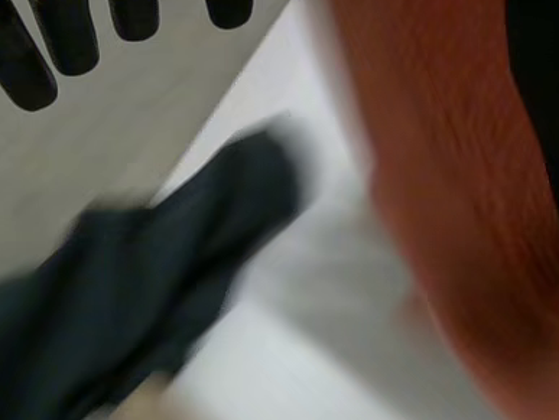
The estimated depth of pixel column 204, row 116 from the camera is 57.5 cm.
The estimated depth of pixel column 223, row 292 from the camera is 27.9 cm.
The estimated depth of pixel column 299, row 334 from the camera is 22.7 cm.
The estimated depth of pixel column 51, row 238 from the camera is 53.8 cm.
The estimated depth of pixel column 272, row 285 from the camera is 26.1 cm.
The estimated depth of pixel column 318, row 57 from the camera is 40.0 cm.
